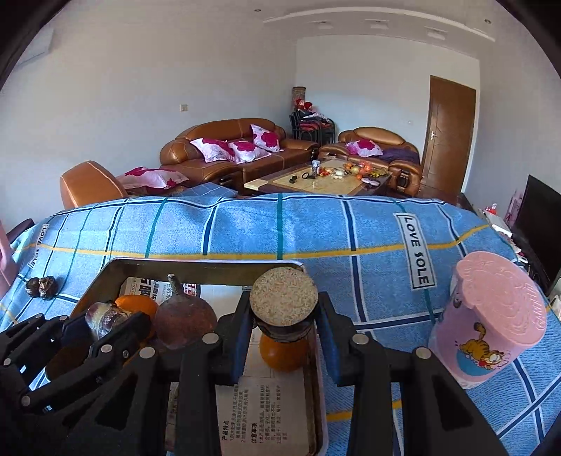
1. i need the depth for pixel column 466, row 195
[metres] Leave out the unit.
2.81
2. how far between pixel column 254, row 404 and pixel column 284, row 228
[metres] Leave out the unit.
0.17
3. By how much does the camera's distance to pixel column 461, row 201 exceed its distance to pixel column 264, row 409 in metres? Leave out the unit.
2.66
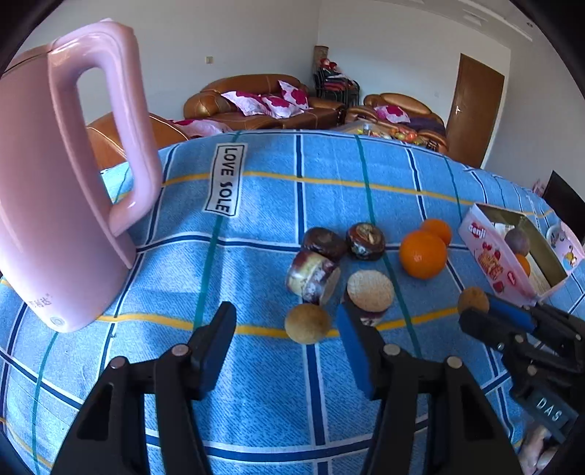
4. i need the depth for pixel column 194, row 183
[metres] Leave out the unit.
0.22
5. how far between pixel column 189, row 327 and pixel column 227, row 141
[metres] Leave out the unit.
0.21
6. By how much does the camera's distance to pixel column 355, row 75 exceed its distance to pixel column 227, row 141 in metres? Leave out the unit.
2.73
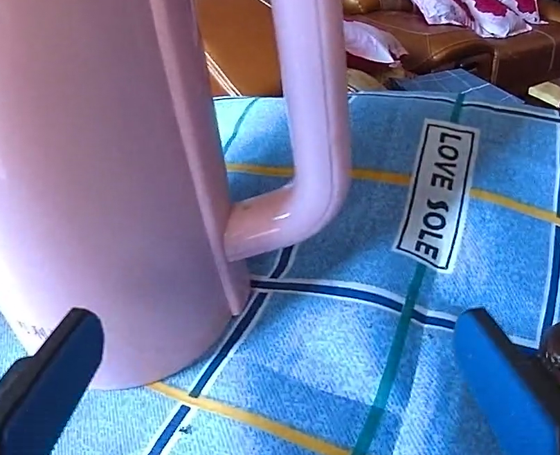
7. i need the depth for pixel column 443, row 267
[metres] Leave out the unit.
0.22
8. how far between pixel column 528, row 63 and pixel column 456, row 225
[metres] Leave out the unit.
2.21
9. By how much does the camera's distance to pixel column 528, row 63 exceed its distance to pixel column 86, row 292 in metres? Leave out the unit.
1.70
